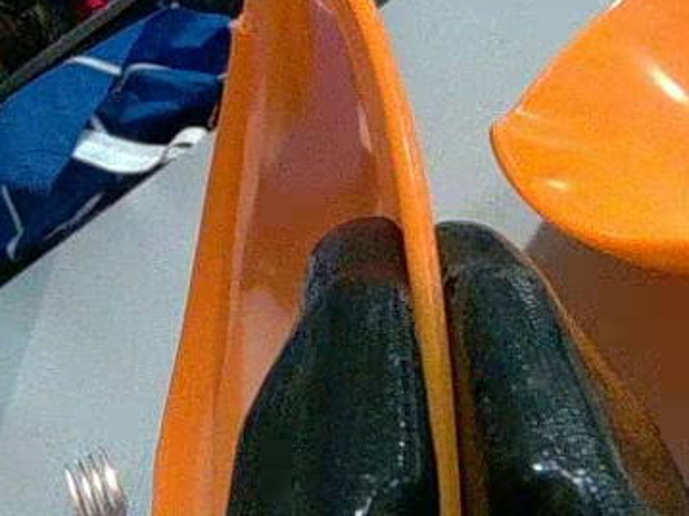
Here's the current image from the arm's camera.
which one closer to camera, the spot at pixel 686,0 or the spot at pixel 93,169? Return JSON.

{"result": "spot at pixel 686,0"}

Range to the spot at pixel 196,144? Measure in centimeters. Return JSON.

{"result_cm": 70.1}

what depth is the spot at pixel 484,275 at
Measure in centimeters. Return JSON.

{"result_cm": 7.3}

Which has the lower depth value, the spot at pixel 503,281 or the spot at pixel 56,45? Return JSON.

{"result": "spot at pixel 503,281"}

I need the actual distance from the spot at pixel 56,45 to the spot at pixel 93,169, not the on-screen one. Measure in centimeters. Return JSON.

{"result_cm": 32.5}

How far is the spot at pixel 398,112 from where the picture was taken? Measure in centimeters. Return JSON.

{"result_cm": 8.3}

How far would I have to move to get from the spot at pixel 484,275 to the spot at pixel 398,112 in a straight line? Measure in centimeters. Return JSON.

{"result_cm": 2.1}

